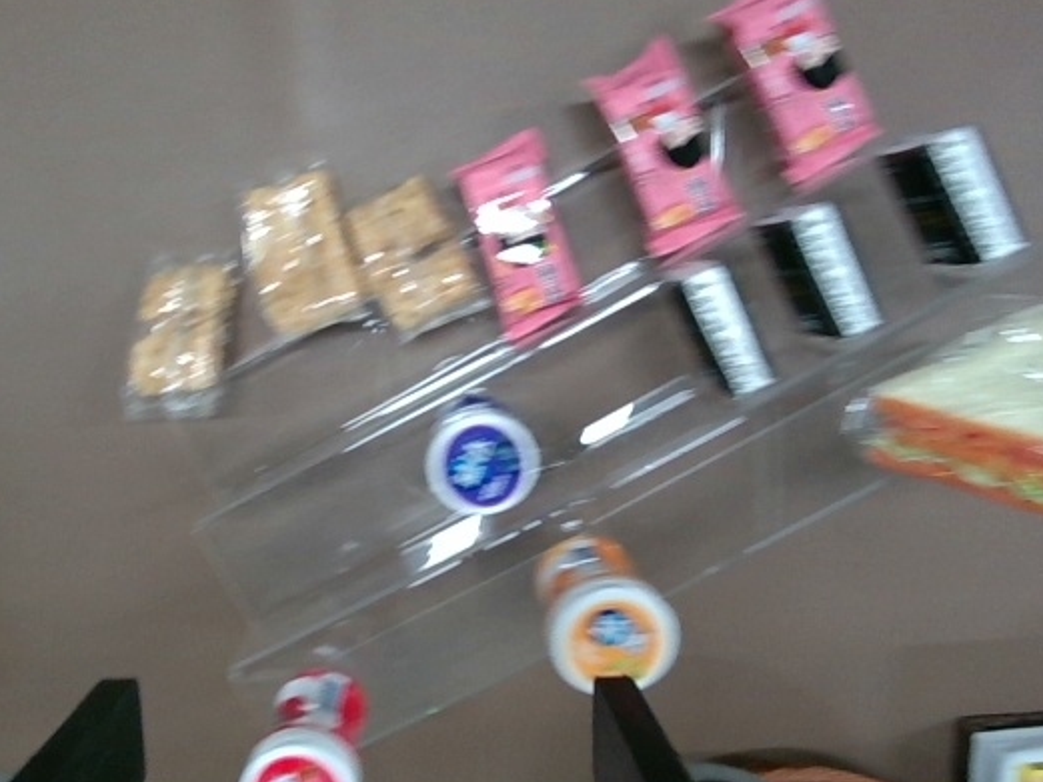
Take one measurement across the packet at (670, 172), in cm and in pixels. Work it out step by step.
Physical size: about 12.4 cm
Endpoints: (627, 66), (701, 247)
Size in pixels = sqrt((701 - 627)^2 + (247 - 66)^2) = 196 px
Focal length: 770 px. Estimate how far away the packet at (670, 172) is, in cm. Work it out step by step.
Distance from the camera = focal length * physical size / size in pixels = 770 * 12.4 / 196 = 48.7 cm
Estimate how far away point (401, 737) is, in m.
0.619
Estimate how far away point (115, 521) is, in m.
0.598
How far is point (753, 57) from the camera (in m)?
0.478
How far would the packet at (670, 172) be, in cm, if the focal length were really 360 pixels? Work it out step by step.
Distance from the camera = focal length * physical size / size in pixels = 360 * 12.4 / 196 = 22.8 cm
